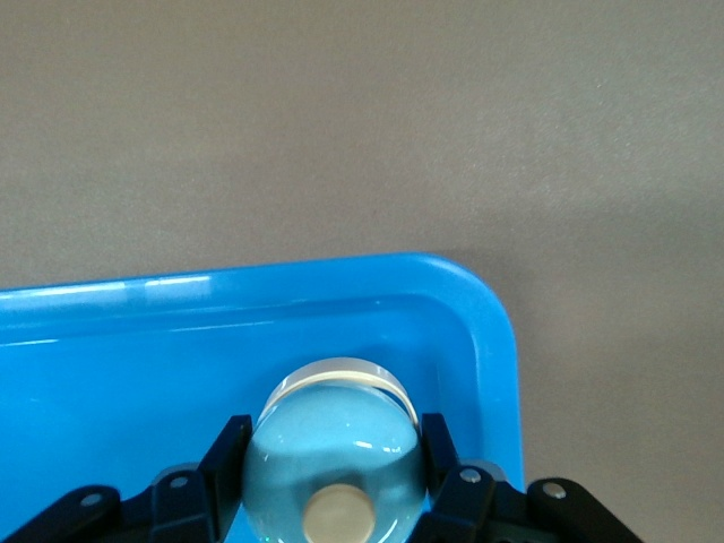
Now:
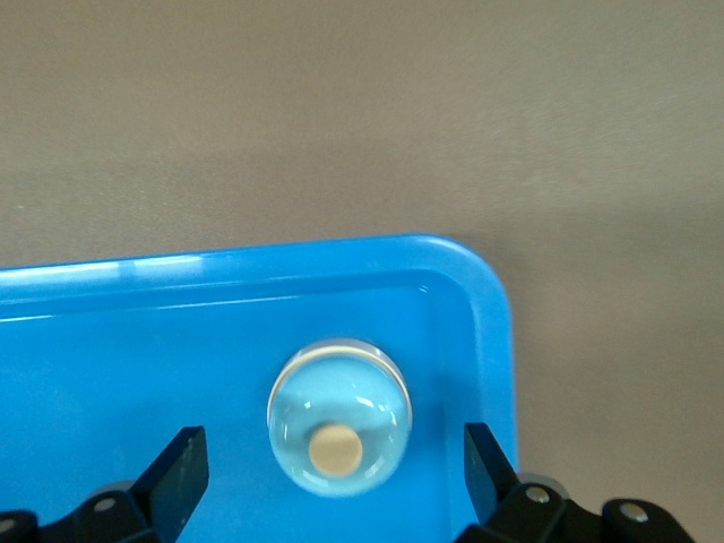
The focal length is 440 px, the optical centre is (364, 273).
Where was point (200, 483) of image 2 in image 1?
on the gripper
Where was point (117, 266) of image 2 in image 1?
[67, 293]
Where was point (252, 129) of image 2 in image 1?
[224, 135]
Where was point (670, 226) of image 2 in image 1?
[699, 238]
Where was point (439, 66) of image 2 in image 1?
[433, 60]
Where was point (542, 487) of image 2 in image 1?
on the gripper
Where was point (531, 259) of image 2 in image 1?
[539, 277]
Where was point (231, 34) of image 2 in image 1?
[198, 28]
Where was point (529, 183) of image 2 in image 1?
[538, 192]
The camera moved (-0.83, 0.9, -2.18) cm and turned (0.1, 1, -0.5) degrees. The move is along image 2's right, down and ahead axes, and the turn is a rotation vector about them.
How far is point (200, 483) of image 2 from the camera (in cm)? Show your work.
Same point in image 1: it moves with the camera, so can't triangulate
Estimated depth ≈ 14.3 cm
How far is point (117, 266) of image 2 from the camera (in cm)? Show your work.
Same point in image 1: (67, 293)
Lens distortion: small
With the camera's turn undone = (67, 293) rotated by (-0.1, -1, 0.5) degrees = (55, 291)
Shift in x = 55 - 117 = -62 px
Pixels from centre = 55 - 364 = -309 px
Depth = (focal length × move right - pixels from centre × move ahead) / shift = (440 × (-0.83) - (-309) × (-2.18)) / (-62) = (-365.2 - 673.62) / (-62) = -1038.82 / (-62) = 16.8 cm
